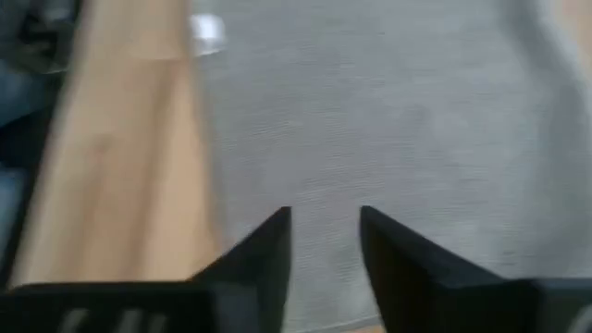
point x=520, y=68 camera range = 235 mm.
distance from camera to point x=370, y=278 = 94 mm.
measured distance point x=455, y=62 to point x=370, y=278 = 214 mm.
